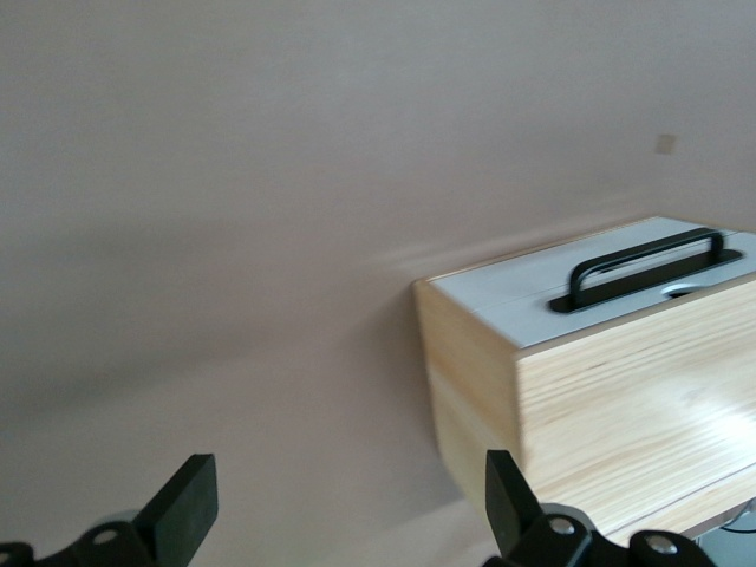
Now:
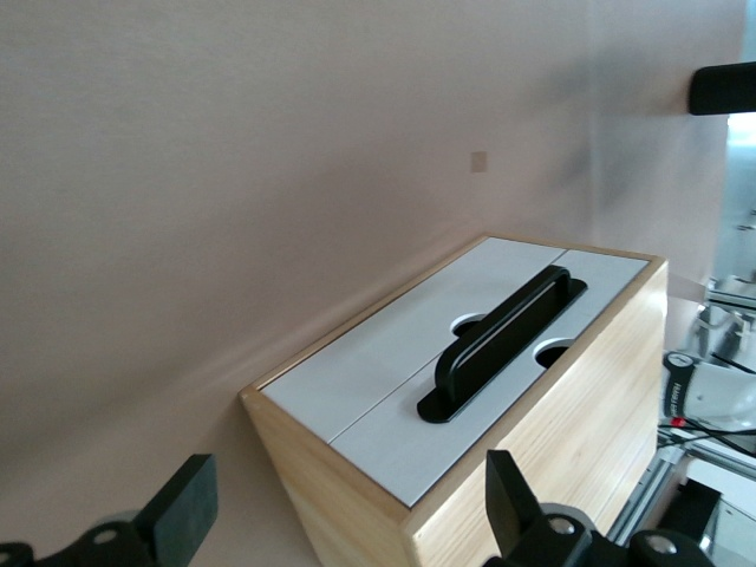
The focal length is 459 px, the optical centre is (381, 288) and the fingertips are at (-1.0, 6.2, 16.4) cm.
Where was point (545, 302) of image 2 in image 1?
[694, 261]
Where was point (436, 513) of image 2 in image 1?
[540, 353]
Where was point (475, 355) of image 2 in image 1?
[611, 282]
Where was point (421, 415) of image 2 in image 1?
[549, 307]
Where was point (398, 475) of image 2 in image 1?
[520, 333]
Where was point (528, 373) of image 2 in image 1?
[654, 299]
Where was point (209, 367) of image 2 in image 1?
[398, 253]
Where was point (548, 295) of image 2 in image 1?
[699, 257]
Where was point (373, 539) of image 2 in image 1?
[488, 382]
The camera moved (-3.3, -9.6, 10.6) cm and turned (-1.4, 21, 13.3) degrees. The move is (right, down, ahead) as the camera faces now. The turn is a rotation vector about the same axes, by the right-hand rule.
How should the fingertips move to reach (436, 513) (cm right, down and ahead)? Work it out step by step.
Match in image 1: (540, 353)
Lens distortion: small
With the camera's turn undone = (540, 353) rotated by (1.4, -21, -13.3) degrees = (376, 321)
Parallax in y = 321 - 513 = -192 px
Pixels from centre = 321 - 288 = 33 px
Depth = (focal length × move down - pixels from centre × move ahead) / parallax = (459 × (-9.6) - 33 × 10.6) / (-192) = (-4406.4 - 349.8) / (-192) = -4756.2 / (-192) = 24.8 cm
Right of the camera = (x - centre x) × depth / focal length = (436 - 381) × 24.8 / 459 = 3.0 cm
Down from the camera = (y - centre y) × depth / focal length = (513 - 288) × 24.8 / 459 = 12.2 cm
Offset = (right, down, depth) - fingertips = (3.0, 12.2, 24.8) - (-1.0, 6.2, 16.4) = (4.0, 6.0, 8.4) cm
Between the fingers? no
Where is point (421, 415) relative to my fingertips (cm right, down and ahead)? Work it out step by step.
Match in image 1: (549, 307)
Lens distortion: small
With the camera's turn undone = (549, 307) rotated by (1.4, -21, -13.3) degrees = (374, 277)
Parallax in y = 277 - 415 = -138 px
Pixels from centre = 277 - 288 = -11 px
Depth = (focal length × move down - pixels from centre × move ahead) / parallax = (459 × (-9.6) - (-11) × 10.6) / (-138) = (-4406.4 - (-116.6)) / (-138) = -4289.8 / (-138) = 31.1 cm
Right of the camera = (x - centre x) × depth / focal length = (421 - 381) × 31.1 / 459 = 2.7 cm
Down from the camera = (y - centre y) × depth / focal length = (415 - 288) × 31.1 / 459 = 8.6 cm
Offset = (right, down, depth) - fingertips = (2.7, 8.6, 31.1) - (-1.0, 6.2, 16.4) = (3.7, 2.4, 14.7) cm
Between the fingers? no
